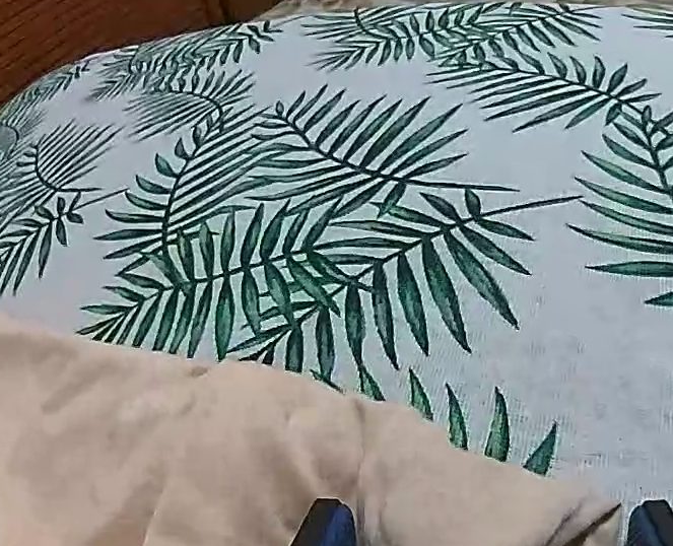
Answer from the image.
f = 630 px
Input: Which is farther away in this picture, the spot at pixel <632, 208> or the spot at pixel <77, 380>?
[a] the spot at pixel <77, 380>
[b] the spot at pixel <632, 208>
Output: b
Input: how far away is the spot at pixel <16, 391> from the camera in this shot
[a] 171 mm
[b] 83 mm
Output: a
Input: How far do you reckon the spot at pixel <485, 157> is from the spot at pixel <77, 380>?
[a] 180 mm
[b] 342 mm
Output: a
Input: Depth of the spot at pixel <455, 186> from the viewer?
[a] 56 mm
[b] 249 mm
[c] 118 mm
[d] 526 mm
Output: b
